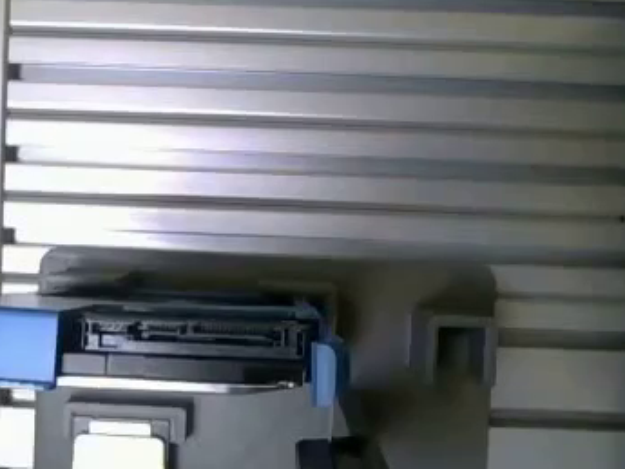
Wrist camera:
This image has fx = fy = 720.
i need the depth for the blue bracket located at (4,346)
Give it in m. Roughly 0.185 m.
Would you say the surface at (620,294) or the surface at (490,337) is farther from the camera? The more distant is the surface at (620,294).
What's the camera depth reading for the surface at (345,124)? Give it in m. It's about 0.348 m away.
Quick one: depth of the surface at (314,176)? Give it in m. 0.348 m.
what depth is the surface at (401,44) at
Give it in m. 0.350 m, roughly.
Could you estimate how far the surface at (370,212) is from the camera? Give it in m. Roughly 0.349 m from the viewpoint.
